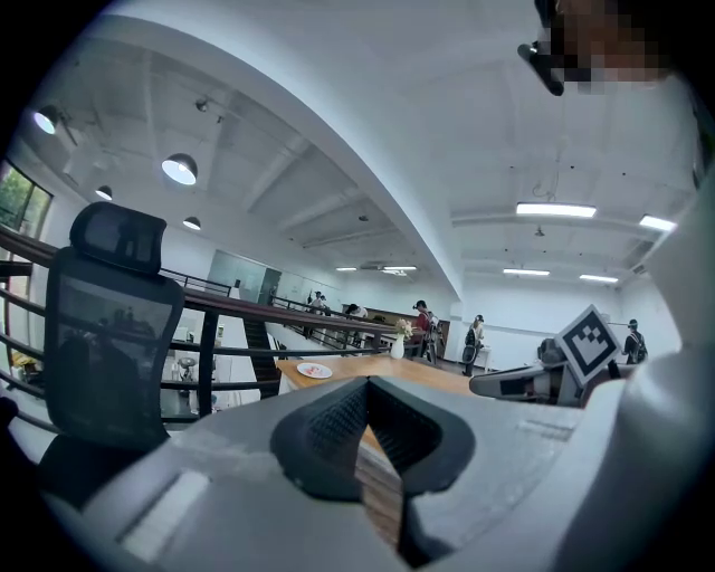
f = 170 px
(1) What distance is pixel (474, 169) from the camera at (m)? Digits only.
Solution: 2.046
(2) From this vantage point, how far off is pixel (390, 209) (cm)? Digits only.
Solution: 160.1
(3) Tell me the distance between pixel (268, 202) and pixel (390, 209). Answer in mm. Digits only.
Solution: 4434
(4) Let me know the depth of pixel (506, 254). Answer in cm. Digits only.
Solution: 377.1
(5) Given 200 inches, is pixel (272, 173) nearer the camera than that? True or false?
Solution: true
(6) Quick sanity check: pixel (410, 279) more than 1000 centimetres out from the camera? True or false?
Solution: false
